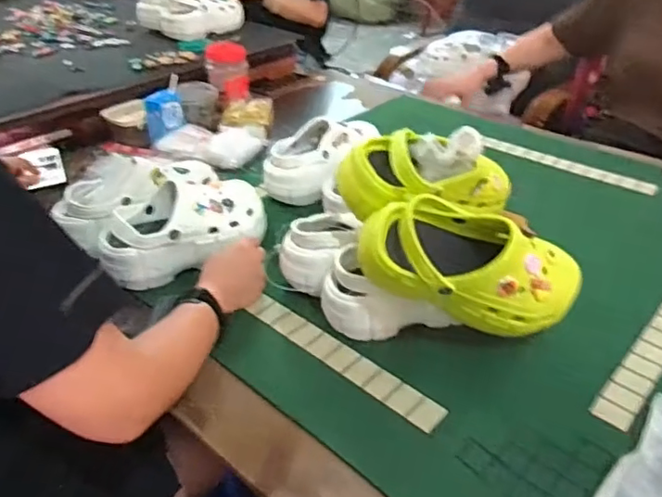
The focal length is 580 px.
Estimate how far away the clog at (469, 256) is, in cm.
66.4
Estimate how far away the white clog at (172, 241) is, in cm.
84.7
